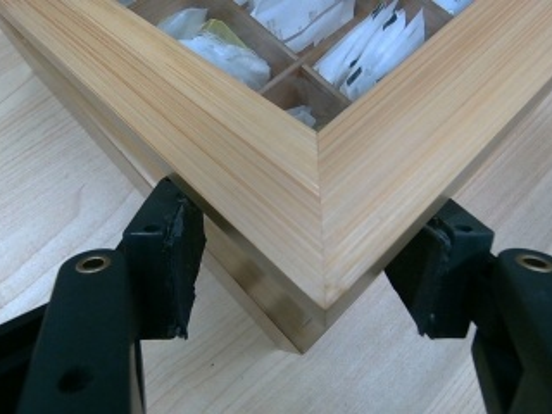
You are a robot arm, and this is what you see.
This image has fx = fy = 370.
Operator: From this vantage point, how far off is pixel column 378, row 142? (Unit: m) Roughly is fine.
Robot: 0.09 m.
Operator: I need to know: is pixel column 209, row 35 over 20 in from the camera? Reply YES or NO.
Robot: NO.
